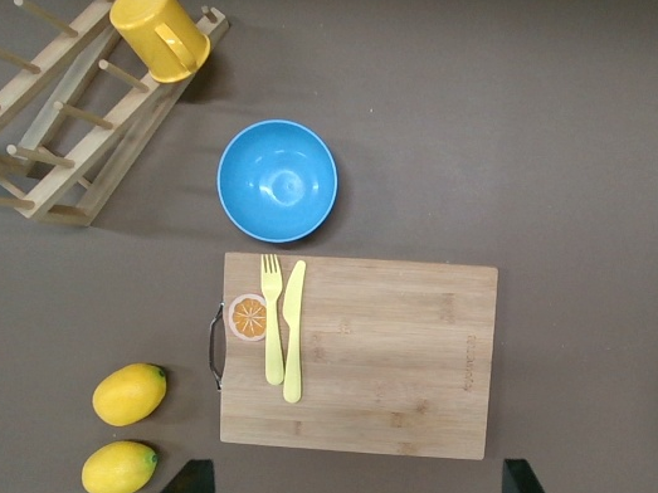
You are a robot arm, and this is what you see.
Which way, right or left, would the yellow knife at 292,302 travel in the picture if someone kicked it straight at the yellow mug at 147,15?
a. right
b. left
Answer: b.
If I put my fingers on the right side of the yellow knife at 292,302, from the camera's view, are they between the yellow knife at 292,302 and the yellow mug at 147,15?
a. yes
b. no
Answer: b.
